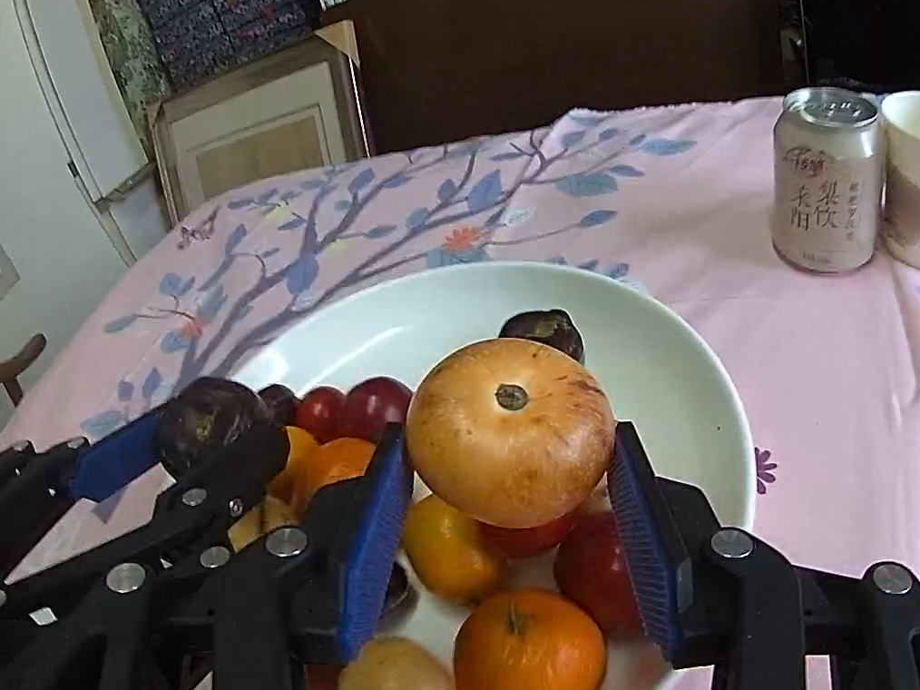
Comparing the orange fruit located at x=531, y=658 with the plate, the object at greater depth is the plate.
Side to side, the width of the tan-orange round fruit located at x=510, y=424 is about 4.3 centimeters.
